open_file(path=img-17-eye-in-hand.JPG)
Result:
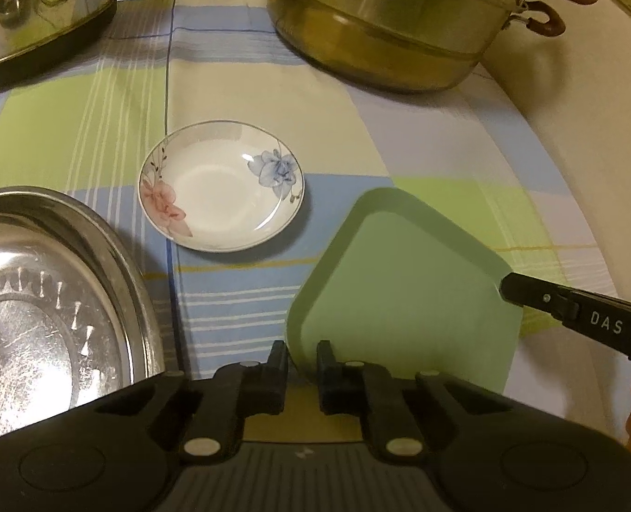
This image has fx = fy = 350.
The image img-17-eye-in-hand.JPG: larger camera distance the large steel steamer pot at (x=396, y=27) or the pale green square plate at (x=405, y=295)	the large steel steamer pot
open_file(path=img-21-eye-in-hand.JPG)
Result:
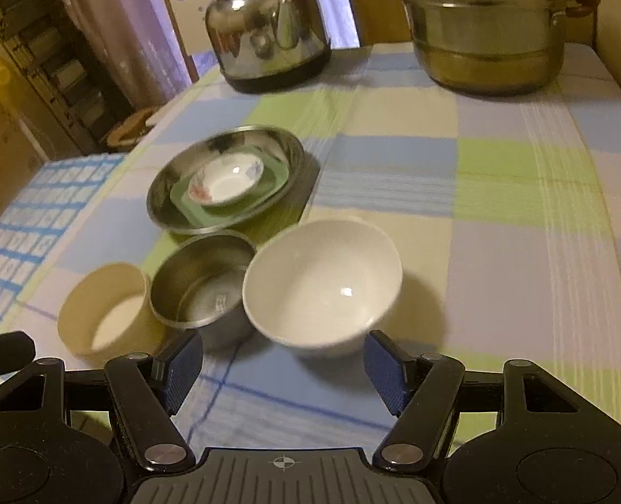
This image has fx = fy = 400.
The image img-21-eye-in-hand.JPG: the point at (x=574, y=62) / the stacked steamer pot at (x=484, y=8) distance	10.7 inches
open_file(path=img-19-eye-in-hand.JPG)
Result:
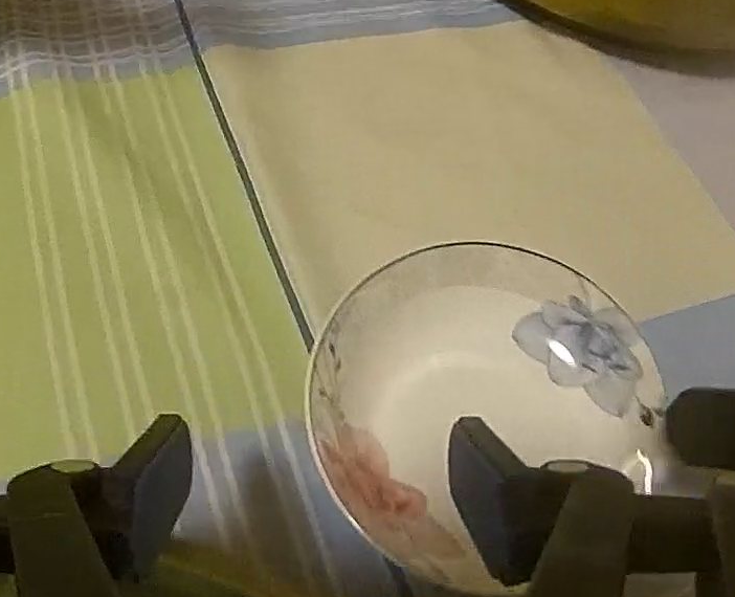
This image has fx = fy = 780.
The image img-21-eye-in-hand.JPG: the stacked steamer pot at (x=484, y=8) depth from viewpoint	16.6 inches
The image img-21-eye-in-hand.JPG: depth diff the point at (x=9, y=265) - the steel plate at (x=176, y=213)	22.3 inches
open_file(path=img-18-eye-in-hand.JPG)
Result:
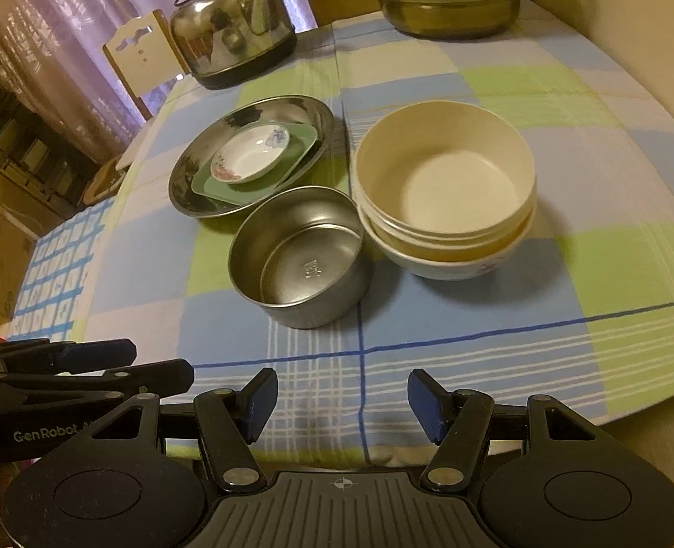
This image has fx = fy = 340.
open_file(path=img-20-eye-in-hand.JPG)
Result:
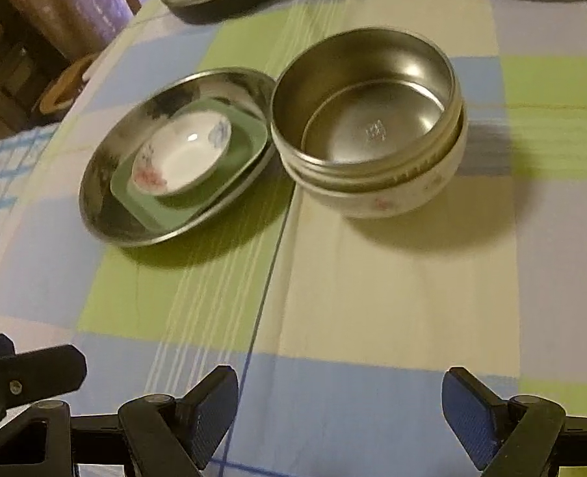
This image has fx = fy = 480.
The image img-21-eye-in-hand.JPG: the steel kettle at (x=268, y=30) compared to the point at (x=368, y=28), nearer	the steel kettle at (x=268, y=30)
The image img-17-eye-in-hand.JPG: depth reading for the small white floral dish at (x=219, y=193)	8.5 inches
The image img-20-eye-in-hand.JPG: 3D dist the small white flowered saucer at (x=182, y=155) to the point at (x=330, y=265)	8.1 inches
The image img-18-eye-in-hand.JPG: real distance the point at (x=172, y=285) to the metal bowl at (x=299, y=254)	5.9 inches
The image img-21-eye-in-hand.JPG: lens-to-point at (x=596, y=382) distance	9.5 inches
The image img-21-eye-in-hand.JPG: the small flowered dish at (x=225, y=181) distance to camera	20.7 inches
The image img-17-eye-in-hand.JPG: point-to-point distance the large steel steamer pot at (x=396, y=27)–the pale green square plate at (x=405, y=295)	8.8 inches
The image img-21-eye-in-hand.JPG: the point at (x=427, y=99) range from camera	21.9 inches
